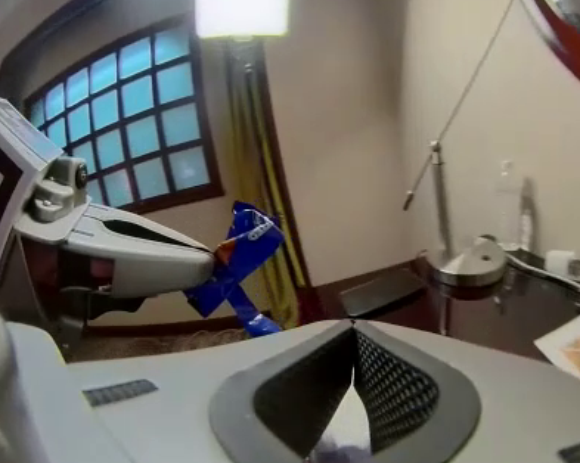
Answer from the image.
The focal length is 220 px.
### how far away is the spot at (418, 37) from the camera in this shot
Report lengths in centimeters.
53.2 cm

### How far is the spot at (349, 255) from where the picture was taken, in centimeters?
113.2 cm

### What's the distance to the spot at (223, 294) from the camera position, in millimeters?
187 mm

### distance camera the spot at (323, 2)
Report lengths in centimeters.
75.3 cm

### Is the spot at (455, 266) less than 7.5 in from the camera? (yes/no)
no

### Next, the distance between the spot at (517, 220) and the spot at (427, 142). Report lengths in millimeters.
482 mm

